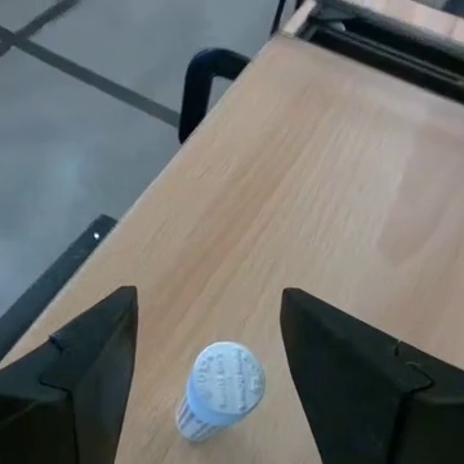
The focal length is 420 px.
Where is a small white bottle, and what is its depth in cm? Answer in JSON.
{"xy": [218, 386], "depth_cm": 10.2}
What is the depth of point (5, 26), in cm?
182.7
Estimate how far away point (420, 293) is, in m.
0.20
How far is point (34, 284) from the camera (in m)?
1.21
